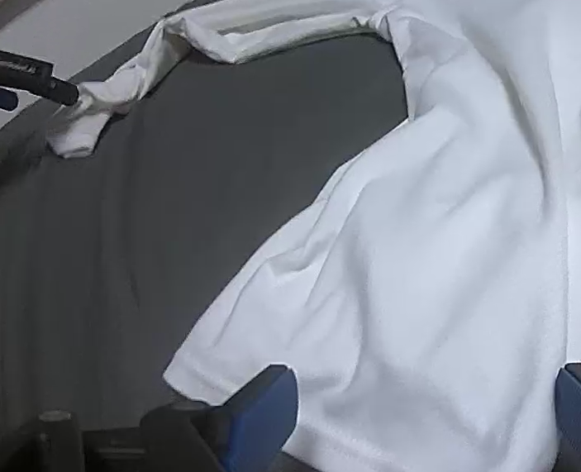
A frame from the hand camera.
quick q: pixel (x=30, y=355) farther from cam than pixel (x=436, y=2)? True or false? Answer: False
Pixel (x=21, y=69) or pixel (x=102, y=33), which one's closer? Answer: Pixel (x=21, y=69)
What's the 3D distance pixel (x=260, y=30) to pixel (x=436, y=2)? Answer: 16.1 cm
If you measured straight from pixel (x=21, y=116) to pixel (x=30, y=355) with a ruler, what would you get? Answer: 49.8 cm
